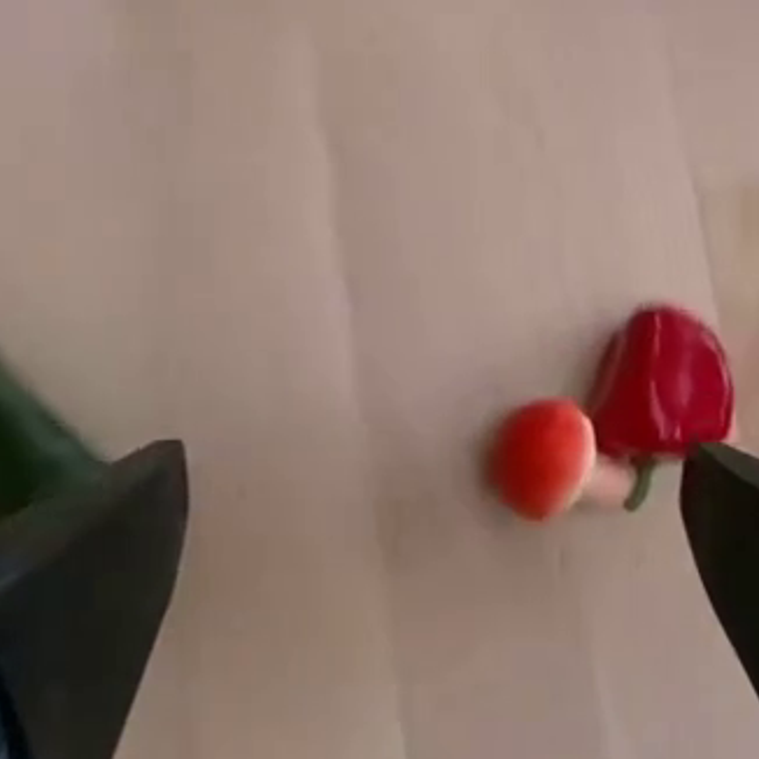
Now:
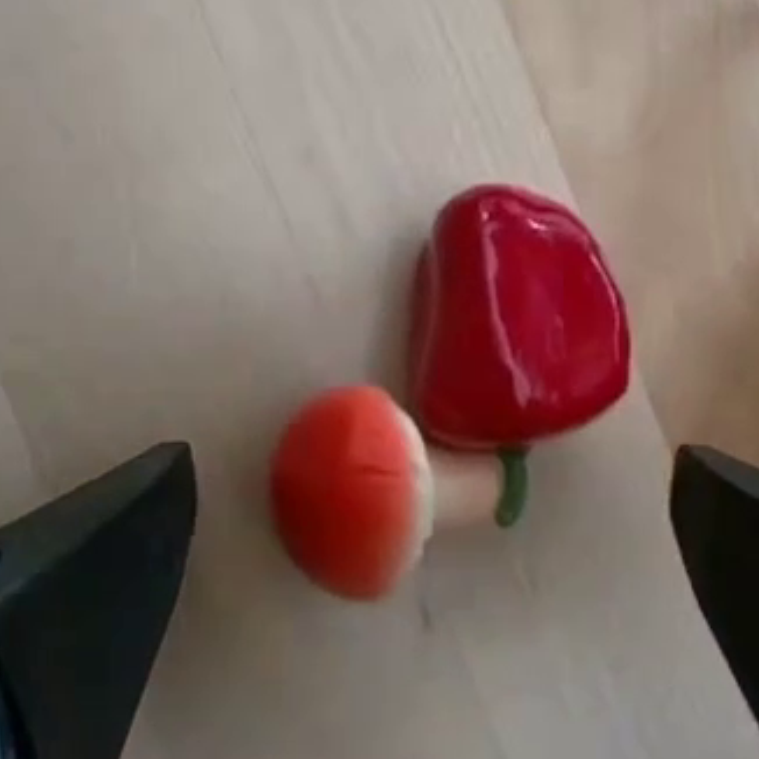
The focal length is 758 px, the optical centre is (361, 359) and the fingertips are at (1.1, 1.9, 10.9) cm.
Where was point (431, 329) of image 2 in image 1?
[611, 379]
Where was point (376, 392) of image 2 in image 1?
[571, 404]
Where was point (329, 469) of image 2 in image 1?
[536, 438]
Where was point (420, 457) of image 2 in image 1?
[591, 443]
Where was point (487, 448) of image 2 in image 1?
[631, 454]
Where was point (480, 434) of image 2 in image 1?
[628, 442]
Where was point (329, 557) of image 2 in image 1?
[521, 493]
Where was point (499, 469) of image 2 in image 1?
[633, 476]
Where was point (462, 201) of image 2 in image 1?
[644, 310]
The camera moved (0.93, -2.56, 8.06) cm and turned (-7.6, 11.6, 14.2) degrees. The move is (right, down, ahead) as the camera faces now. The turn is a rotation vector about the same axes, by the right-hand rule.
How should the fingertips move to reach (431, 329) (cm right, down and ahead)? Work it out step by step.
Same point in image 1: (611, 379)
Lens distortion: small
Corrected for the turn = (611, 379) rotated by (7.6, -11.6, -14.2) degrees = (437, 239)
Parallax in y = 239 - 329 = -90 px
Pixels from centre = 239 - 359 = -120 px
Depth = (focal length * move down - pixels from centre * move ahead) / parallax = (758 * (-2.56) - (-120) * 8.06) / (-90) = (-1940.48 - (-967.2)) / (-90) = -973.28 / (-90) = 10.8 cm
Right of the camera = (x - centre x) * depth / focal length = (431 - 361) * 10.8 / 758 = 1.0 cm
Down from the camera = (y - centre y) * depth / focal length = (329 - 359) * 10.8 / 758 = -0.4 cm
Offset = (right, down, depth) - fingertips = (1.0, -0.4, 10.8) - (1.1, 1.9, 10.9) = (-0.1, -2.3, -0.1) cm
Between the fingers? no
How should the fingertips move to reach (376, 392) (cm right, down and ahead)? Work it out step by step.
Same point in image 1: (571, 404)
Lens distortion: small
Corrected for the turn = (571, 404) rotated by (7.6, -11.6, -14.2) degrees = (407, 271)
Parallax in y = 271 - 392 = -121 px
Pixels from centre = 271 - 359 = -88 px
Depth = (focal length * move down - pixels from centre * move ahead) / parallax = (758 * (-2.56) - (-88) * 8.06) / (-121) = (-1940.48 - (-709.28)) / (-121) = -1231.2 / (-121) = 10.2 cm
Right of the camera = (x - centre x) * depth / focal length = (376 - 361) * 10.2 / 758 = 0.2 cm
Down from the camera = (y - centre y) * depth / focal length = (392 - 359) * 10.2 / 758 = 0.4 cm
Offset = (right, down, depth) - fingertips = (0.2, 0.4, 10.2) - (1.1, 1.9, 10.9) = (-0.9, -1.5, -0.7) cm
Between the fingers? maybe
